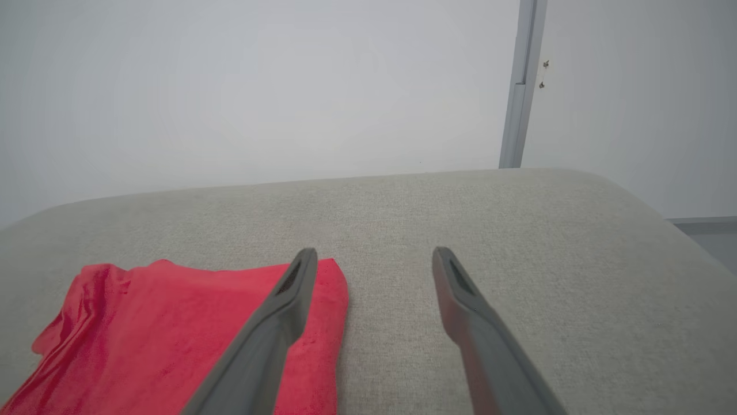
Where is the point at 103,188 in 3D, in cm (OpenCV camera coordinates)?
(-70.2, -4.9, 74.0)

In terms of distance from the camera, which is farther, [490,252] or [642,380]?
[490,252]

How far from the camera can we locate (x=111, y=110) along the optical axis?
2.053ft

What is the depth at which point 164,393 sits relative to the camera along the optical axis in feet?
0.505

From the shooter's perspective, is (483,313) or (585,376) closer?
(483,313)

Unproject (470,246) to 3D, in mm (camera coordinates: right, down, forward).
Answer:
(100, 39, 276)

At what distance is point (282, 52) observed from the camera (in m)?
0.539

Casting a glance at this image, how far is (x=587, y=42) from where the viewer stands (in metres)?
0.533

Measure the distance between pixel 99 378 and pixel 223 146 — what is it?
564mm

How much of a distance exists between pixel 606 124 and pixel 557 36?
233 millimetres

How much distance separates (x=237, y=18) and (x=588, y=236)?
2.056 feet

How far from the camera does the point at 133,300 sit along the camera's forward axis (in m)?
0.210

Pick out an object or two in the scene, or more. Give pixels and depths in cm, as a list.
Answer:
- garment [173,328]: 18.4 cm

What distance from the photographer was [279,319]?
7.6 centimetres

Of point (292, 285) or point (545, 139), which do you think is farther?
point (545, 139)

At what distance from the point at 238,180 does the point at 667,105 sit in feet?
3.205

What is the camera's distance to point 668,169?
652 mm

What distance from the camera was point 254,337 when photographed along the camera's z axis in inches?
2.71
